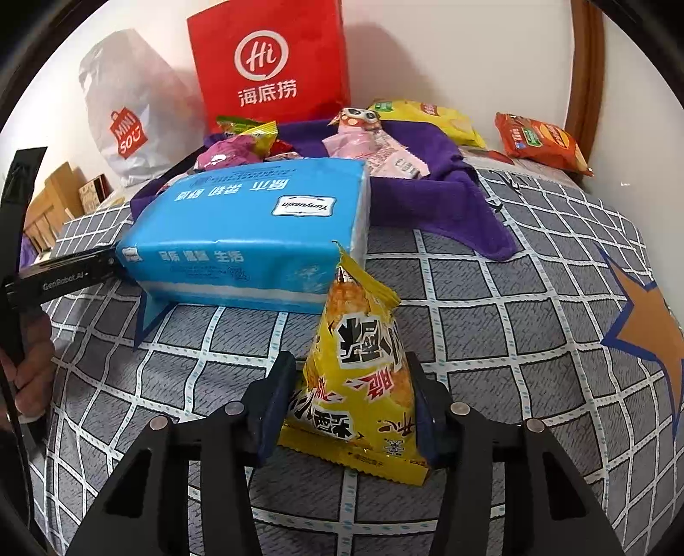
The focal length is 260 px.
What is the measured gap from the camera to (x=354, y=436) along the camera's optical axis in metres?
0.08

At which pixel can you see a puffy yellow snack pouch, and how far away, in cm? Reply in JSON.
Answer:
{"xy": [358, 384], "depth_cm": 7.8}

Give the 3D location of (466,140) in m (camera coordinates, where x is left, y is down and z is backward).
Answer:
(-0.173, -0.219, -0.310)

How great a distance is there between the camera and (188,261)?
0.386 ft

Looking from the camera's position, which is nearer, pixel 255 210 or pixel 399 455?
pixel 399 455

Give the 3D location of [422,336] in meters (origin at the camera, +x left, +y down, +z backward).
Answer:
(-0.039, 0.023, -0.132)

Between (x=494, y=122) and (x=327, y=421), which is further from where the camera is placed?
(x=494, y=122)

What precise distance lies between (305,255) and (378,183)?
0.09 meters

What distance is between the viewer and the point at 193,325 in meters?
0.14

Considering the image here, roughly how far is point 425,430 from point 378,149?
237mm

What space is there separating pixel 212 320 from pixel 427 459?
13.7cm

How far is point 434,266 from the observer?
0.16 m

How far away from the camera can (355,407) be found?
7.9 centimetres

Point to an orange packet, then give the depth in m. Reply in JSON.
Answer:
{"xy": [543, 141], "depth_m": 0.295}

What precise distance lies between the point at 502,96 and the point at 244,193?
51.9cm

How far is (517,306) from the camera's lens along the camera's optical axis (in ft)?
0.45

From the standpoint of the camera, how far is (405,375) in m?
0.09

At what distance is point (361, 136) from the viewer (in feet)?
0.76

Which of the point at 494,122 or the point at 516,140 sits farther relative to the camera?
the point at 494,122
